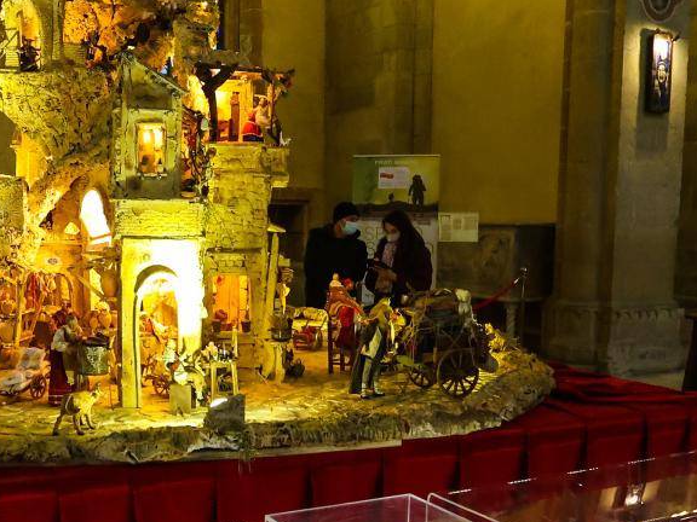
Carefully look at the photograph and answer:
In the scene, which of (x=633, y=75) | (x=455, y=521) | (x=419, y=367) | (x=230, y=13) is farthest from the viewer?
(x=230, y=13)

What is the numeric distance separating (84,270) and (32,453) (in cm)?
147

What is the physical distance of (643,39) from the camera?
1164 centimetres

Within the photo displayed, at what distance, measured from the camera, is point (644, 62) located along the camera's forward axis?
11.7m

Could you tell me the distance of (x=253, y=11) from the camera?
16.8 metres

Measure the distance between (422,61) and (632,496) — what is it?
484 inches

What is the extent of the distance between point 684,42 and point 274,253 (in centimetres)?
845

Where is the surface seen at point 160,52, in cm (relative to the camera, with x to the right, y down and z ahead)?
(-117, -126, 539)

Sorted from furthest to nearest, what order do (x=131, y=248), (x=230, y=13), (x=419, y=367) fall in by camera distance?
1. (x=230, y=13)
2. (x=419, y=367)
3. (x=131, y=248)

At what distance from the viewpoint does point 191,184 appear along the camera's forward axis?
4739 millimetres

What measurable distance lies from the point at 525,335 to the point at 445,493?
9.27 metres

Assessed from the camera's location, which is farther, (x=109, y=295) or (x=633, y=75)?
(x=633, y=75)

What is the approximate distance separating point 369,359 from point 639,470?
151 centimetres

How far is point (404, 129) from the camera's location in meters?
15.6

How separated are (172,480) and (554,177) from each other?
382 inches

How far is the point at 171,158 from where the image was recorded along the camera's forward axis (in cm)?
446

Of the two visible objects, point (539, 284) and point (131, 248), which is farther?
point (539, 284)

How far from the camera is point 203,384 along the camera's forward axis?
14.8 ft

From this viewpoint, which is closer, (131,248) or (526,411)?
(131,248)

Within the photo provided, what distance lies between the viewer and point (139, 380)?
4.62m

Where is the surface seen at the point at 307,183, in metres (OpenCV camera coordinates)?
(-0.89, -1.50, 17.57)

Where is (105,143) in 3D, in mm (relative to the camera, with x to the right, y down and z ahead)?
(-1364, -653, 4852)

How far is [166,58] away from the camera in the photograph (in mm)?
5381
